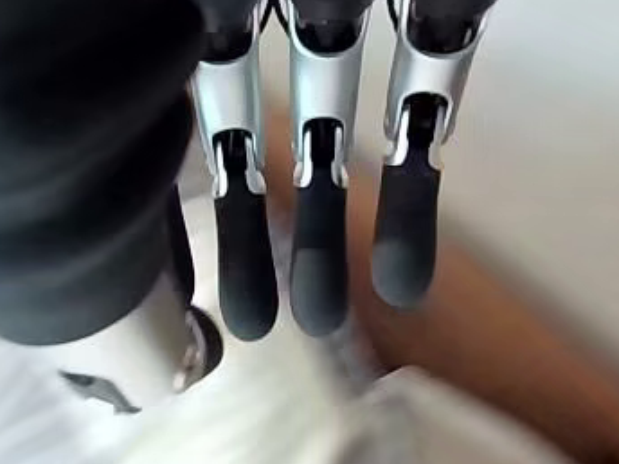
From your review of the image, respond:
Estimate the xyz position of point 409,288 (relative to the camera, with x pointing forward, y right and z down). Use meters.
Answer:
(0.144, 0.024, 0.014)

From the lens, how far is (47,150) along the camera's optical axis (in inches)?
2.43

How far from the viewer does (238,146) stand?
0.143 m

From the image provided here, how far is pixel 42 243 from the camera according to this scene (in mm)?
72

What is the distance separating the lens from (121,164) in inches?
2.88

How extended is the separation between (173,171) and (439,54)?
0.069 meters

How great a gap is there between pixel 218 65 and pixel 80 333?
0.068 meters

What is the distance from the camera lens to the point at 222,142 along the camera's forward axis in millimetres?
143

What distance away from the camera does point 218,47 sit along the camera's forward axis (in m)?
0.124

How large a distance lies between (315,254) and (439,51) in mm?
57

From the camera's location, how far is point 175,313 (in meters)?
0.105

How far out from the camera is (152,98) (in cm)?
6.9

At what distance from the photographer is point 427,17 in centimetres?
11.9

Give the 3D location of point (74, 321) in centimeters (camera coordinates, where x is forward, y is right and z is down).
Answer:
(8.8, -3.7, 1.4)

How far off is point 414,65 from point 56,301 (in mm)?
88

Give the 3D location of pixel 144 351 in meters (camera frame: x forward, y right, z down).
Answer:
(0.103, -0.031, 0.022)

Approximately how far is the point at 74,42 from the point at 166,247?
1.56 inches

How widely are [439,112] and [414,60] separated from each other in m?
0.015
